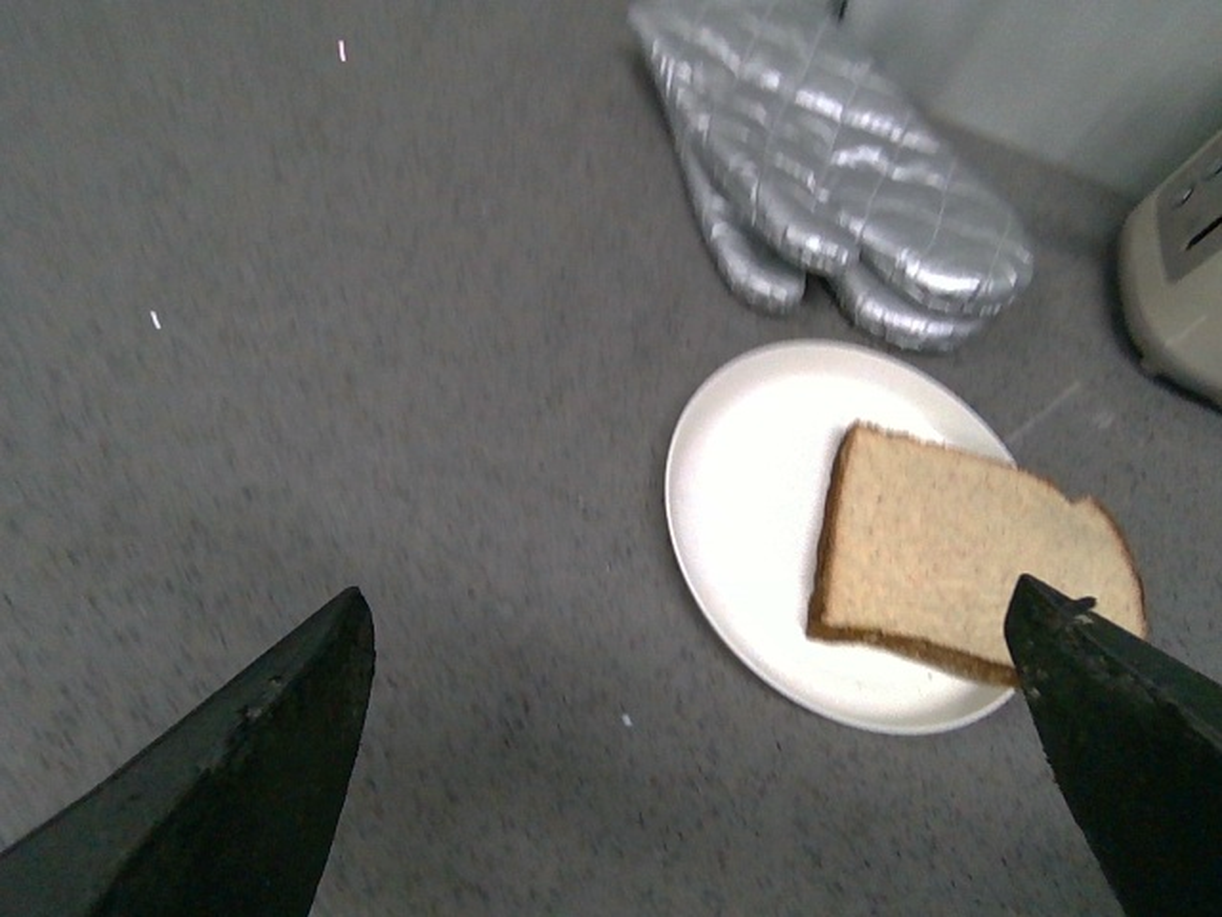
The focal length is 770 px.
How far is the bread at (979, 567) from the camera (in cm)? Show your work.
Actual size ≈ 14.2 cm
Opposite edges: (823, 525), (1144, 612)
Apparent size = √((1144 − 823)² + (612 − 525)²) = 333 px
Depth = focal length × actual size ÷ apparent size = 770 × 14.2 ÷ 333 = 32.8 cm
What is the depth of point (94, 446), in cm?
29.7
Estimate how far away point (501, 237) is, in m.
0.402
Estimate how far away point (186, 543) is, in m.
0.286
